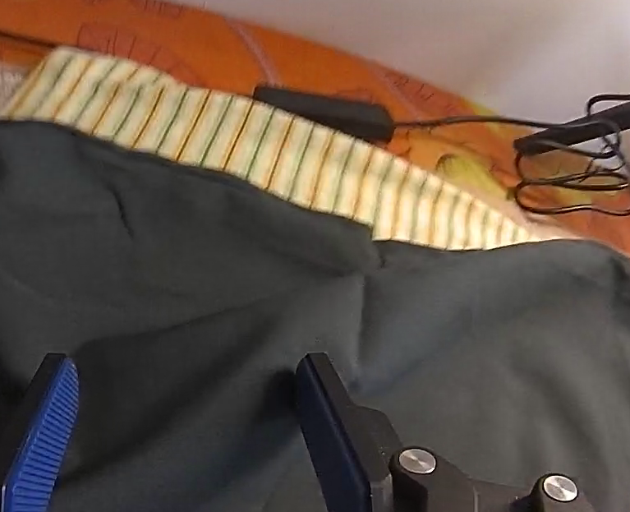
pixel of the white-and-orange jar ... Not found.
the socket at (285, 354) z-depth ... Not in the image.
